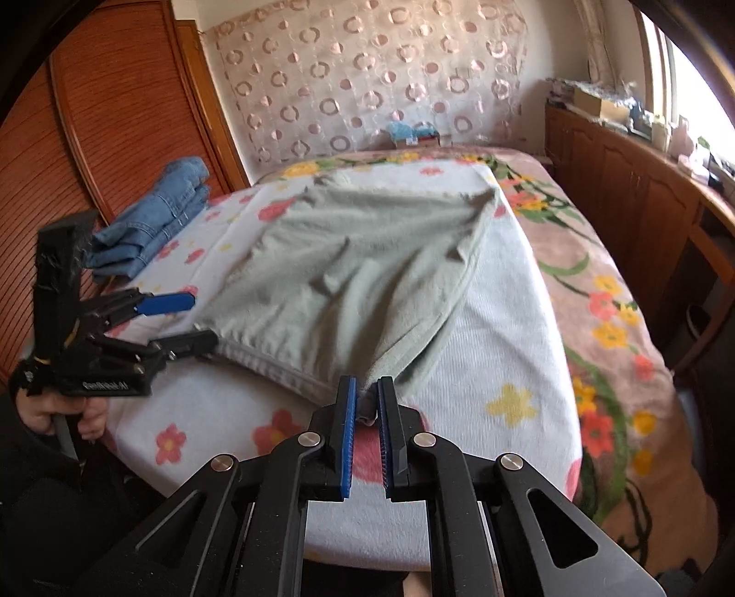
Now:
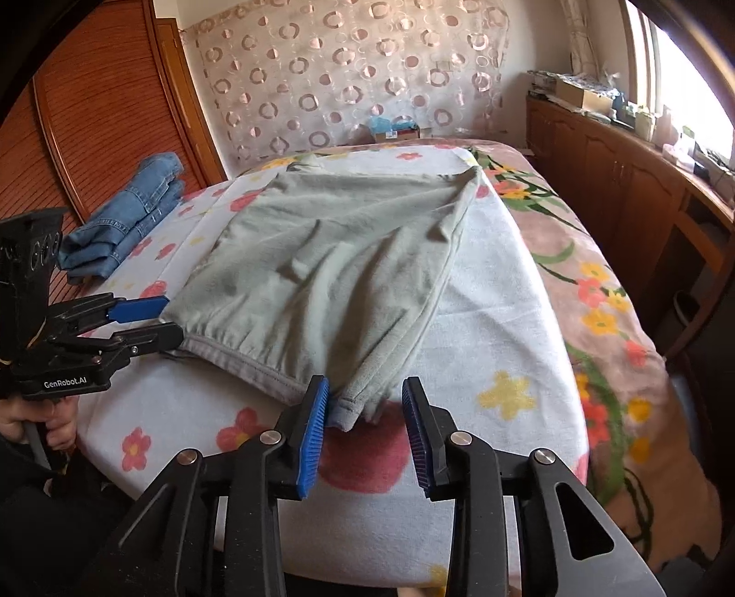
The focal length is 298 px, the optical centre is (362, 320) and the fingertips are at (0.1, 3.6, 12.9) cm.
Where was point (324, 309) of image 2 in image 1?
[354, 324]
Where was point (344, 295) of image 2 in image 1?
[370, 310]
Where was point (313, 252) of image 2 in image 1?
[343, 269]
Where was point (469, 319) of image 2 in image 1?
[483, 336]
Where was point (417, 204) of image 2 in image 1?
[438, 224]
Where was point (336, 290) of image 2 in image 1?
[365, 305]
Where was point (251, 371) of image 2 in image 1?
[289, 378]
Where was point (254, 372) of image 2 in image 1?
[292, 378]
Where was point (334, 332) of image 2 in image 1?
[362, 343]
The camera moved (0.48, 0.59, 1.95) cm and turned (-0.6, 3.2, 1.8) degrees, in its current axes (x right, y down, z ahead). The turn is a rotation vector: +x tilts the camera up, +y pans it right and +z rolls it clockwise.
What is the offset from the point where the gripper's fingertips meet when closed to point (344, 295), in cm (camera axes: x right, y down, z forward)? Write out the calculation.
In image 1: (370, 310)
Lens distortion: small
With the camera's turn undone = (370, 310) rotated by (0.6, -3.2, -1.8) degrees = (353, 307)
Shift in y = 307 - 295 = 12 px
Pixels from centre = 307 - 320 = -13 px
Depth = (focal length * move down - pixels from centre * move ahead) / shift = (298 * 0.59 - (-13) * 1.95) / 12 = (175.82 - (-25.35)) / 12 = 201.17 / 12 = 16.8 cm
Right of the camera = (x - centre x) * depth / focal length = (344 - 362) * 16.8 / 298 = -1.0 cm
Down from the camera = (y - centre y) * depth / focal length = (295 - 320) * 16.8 / 298 = -1.4 cm
Offset = (right, down, depth) - fingertips = (-1.0, -1.4, 16.8) - (0.1, 3.6, 12.9) = (-1.1, -5.0, 3.9) cm
Between the fingers? no
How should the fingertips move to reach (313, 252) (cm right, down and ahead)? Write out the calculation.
In image 1: (343, 269)
Lens distortion: too large to triangulate
Depth by eye: about 19.6 cm
Right of the camera = (x - centre x) * depth / focal length = (313 - 362) * 19.6 / 298 = -3.2 cm
Down from the camera = (y - centre y) * depth / focal length = (252 - 320) * 19.6 / 298 = -4.5 cm
Offset = (right, down, depth) - fingertips = (-3.2, -4.5, 19.6) - (0.1, 3.6, 12.9) = (-3.3, -8.1, 6.7) cm
Between the fingers? no
